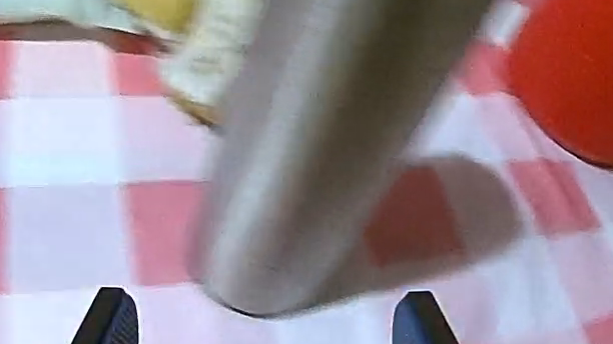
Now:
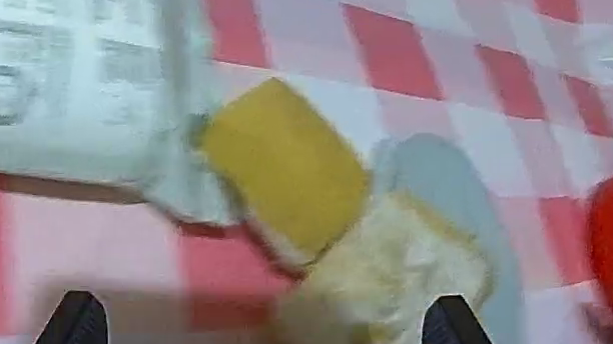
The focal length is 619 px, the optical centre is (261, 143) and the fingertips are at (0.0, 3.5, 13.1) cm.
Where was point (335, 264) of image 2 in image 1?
[189, 34]
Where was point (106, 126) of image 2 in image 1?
out of view
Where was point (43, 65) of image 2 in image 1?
out of view
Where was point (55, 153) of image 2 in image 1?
[28, 0]
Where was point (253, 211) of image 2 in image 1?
[144, 20]
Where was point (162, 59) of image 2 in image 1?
out of view
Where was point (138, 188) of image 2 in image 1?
[78, 19]
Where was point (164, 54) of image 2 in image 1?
out of view
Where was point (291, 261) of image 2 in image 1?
[166, 40]
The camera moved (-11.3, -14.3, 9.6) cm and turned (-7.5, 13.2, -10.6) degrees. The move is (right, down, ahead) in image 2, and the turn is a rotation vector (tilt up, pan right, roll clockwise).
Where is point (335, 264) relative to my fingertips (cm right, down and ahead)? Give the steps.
Match in image 1: (189, 34)
Lens distortion: small
Corrected for the turn = (189, 34) rotated by (7.5, -13.2, 10.6) degrees = (65, -87)
Parallax in y = -87 - 264 = -351 px
Pixels from centre = -87 - 143 = -230 px
Depth = (focal length * move down - pixels from centre * move ahead) / parallax = (619 * (-14.3) - (-230) * 9.6) / (-351) = (-8851.7 - (-2208)) / (-351) = -6643.7 / (-351) = 18.9 cm
Right of the camera = (x - centre x) * depth / focal length = (335 - 261) * 18.9 / 619 = 2.3 cm
Down from the camera = (y - centre y) * depth / focal length = (264 - 143) * 18.9 / 619 = 3.7 cm
Offset = (right, down, depth) - fingertips = (2.3, 3.7, 18.9) - (0.0, 3.5, 13.1) = (2.3, 0.2, 5.8) cm
Is that point where the fingertips would close? no
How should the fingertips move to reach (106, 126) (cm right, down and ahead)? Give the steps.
Match in image 1: out of view, so can't triangulate
Estimated depth ≈ 16.6 cm
Right of the camera = (x - centre x) * depth / focal length = (106 - 261) * 16.6 / 619 = -4.2 cm
Down from the camera = (y - centre y) * depth / focal length = (126 - 143) * 16.6 / 619 = -0.5 cm
Offset = (right, down, depth) - fingertips = (-4.2, -0.5, 16.6) - (0.0, 3.5, 13.1) = (-4.2, -4.0, 3.5) cm
Is that point where the fingertips would close? no
